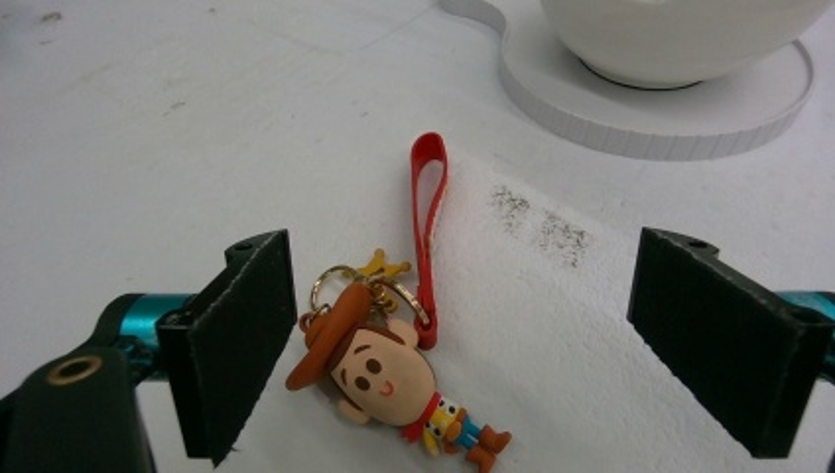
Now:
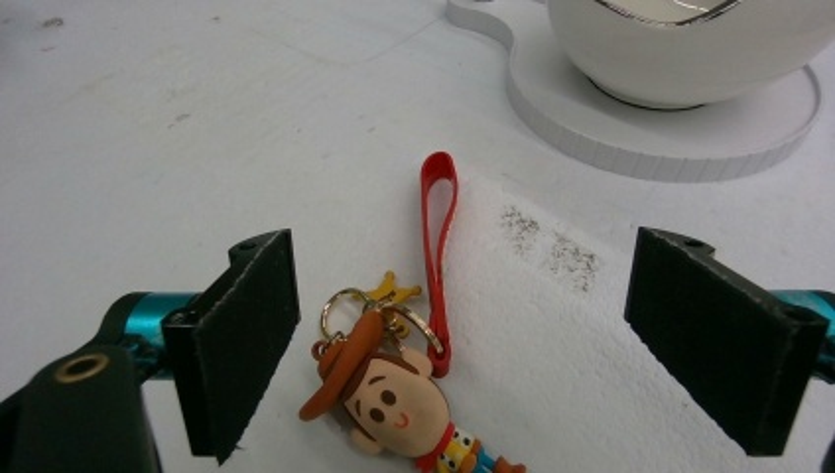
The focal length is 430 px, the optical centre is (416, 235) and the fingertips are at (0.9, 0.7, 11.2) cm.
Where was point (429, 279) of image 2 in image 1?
[417, 253]
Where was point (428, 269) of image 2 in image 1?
[416, 243]
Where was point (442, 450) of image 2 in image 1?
[427, 418]
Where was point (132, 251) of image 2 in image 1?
[127, 235]
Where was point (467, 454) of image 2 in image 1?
[452, 422]
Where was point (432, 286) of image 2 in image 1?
[420, 260]
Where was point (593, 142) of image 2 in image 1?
[584, 122]
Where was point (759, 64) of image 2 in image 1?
[748, 37]
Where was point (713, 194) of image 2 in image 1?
[704, 171]
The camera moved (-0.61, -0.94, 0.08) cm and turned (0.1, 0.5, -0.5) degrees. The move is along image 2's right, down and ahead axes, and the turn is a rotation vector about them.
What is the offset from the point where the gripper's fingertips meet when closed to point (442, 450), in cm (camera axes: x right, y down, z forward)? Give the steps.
In image 1: (427, 418)
Lens distortion: small
Corrected for the turn = (427, 418) rotated by (-0.1, -0.5, 0.5) degrees = (422, 419)
Shift in y = 419 − 450 = -31 px
Pixels from centre = 419 − 235 = 184 px
Depth = (focal length × move down − pixels from centre × move ahead) ÷ shift = (430 × (-0.94) − 184 × 0.08) ÷ (-31) = (-404.2 − 14.72) ÷ (-31) = -418.92 ÷ (-31) = 13.5 cm
Right of the camera = (x − centre x) × depth ÷ focal length = (442 − 416) × 13.5 ÷ 430 = 0.8 cm
Down from the camera = (y − centre y) × depth ÷ focal length = (450 − 235) × 13.5 ÷ 430 = 6.8 cm
From the fingertips = (right, down, depth) − fingertips = (0.8, 6.8, 13.5) − (0.9, 0.7, 11.2) = (-0.1, 6.1, 2.3) cm
If I closed now, would that point be between the fingertips? no
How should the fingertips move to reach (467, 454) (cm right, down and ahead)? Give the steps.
In image 1: (452, 422)
Lens distortion: small
Corrected for the turn = (452, 422) rotated by (-0.1, -0.5, 0.5) degrees = (447, 423)
Shift in y = 423 − 454 = -31 px
Pixels from centre = 423 − 235 = 188 px
Depth = (focal length × move down − pixels from centre × move ahead) ÷ shift = (430 × (-0.94) − 188 × 0.08) ÷ (-31) = (-404.2 − 15.04) ÷ (-31) = -419.24 ÷ (-31) = 13.5 cm
Right of the camera = (x − centre x) × depth ÷ focal length = (467 − 416) × 13.5 ÷ 430 = 1.6 cm
Down from the camera = (y − centre y) × depth ÷ focal length = (454 − 235) × 13.5 ÷ 430 = 6.9 cm
From the fingertips = (right, down, depth) − fingertips = (1.6, 6.9, 13.5) − (0.9, 0.7, 11.2) = (0.7, 6.2, 2.3) cm
If I closed now, would that point be between the fingertips? no
